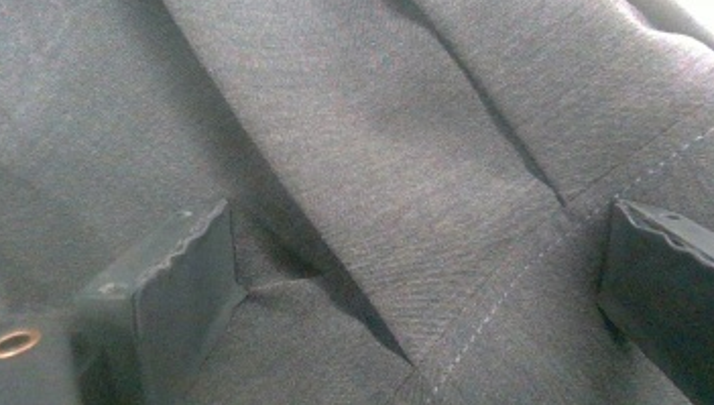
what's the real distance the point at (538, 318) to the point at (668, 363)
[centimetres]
2.5cm
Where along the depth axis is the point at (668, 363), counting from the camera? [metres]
0.071m
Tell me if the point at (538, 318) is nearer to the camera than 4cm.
nope
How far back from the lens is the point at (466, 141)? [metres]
0.107m
